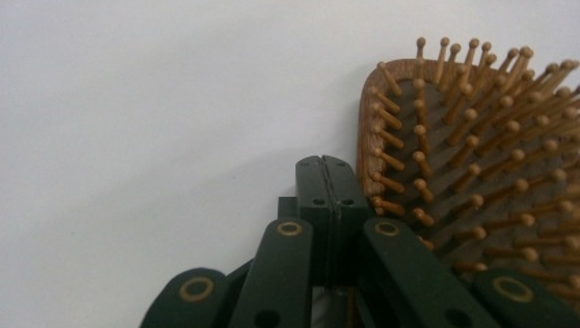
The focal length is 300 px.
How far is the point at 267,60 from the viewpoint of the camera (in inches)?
5.31

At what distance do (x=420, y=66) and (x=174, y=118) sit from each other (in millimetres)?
97

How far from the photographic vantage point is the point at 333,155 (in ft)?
0.40

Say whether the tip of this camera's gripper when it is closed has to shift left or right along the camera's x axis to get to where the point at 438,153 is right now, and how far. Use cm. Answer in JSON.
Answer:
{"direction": "right", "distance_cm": 3.7}

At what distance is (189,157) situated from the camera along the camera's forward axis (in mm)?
119

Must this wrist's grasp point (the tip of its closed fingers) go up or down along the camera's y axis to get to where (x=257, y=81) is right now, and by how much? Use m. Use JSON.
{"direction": "up", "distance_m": 0.043}

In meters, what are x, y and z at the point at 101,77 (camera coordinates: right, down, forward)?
(-0.082, -0.038, 0.129)

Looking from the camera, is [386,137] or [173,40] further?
[173,40]

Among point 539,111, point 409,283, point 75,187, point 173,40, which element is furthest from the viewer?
point 173,40

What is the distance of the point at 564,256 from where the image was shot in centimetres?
7.9

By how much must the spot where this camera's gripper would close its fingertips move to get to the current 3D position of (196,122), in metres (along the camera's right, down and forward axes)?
(-0.050, -0.024, 0.011)

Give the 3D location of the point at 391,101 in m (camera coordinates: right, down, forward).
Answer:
(0.035, -0.021, 0.102)

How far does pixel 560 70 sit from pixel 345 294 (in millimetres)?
94

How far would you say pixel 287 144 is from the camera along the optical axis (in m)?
0.12

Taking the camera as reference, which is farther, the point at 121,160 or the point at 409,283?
the point at 121,160

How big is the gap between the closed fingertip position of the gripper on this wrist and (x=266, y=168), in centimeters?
2.1

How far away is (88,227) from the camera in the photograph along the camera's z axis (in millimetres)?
109

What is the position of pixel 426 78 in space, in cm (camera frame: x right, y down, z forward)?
(4.8, -3.0, 10.3)

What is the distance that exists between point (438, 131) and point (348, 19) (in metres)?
0.08

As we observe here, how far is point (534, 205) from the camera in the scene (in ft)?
0.28

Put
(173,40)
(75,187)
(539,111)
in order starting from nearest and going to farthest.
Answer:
(539,111), (75,187), (173,40)

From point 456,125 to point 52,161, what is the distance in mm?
150

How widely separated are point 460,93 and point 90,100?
14.3 centimetres

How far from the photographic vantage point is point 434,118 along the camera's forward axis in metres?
0.10

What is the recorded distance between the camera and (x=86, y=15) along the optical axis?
0.14 meters

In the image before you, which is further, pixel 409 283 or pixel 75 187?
pixel 75 187
